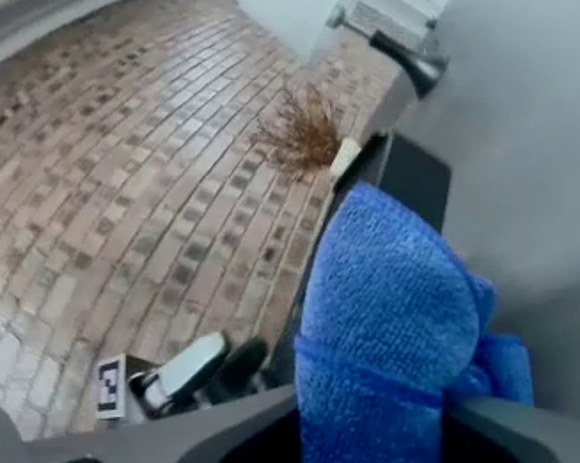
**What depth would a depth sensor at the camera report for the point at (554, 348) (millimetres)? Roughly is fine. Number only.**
75

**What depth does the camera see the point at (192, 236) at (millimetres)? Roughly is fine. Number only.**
730

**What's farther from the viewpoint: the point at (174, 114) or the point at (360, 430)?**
point at (174, 114)

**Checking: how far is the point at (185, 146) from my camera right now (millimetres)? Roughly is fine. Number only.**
875

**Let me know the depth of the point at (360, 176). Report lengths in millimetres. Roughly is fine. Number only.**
289

